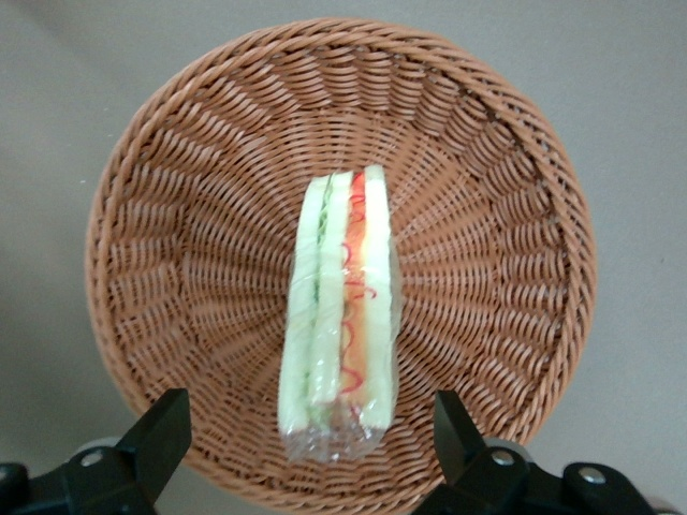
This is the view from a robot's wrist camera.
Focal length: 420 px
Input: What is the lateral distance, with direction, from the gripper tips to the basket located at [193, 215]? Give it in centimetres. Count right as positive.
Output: -9.0
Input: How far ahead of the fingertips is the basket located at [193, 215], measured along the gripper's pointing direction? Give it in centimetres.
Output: 13.1
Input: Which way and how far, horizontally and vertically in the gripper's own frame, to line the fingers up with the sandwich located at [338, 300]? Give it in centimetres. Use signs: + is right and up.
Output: [0.9, 2.9]
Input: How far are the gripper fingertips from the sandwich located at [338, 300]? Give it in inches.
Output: 1.9
